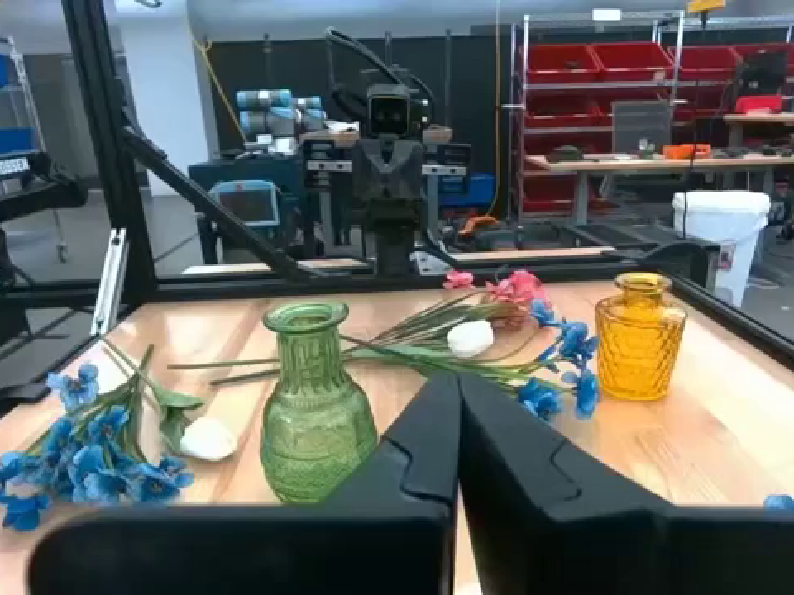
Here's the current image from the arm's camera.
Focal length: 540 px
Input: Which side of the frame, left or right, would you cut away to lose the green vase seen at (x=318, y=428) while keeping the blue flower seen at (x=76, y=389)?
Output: Right
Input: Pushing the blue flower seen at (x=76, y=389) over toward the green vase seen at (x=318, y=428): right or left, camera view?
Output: Right
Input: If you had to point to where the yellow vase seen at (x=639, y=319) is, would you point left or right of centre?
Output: Right
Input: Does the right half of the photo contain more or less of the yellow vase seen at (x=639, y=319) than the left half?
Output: More
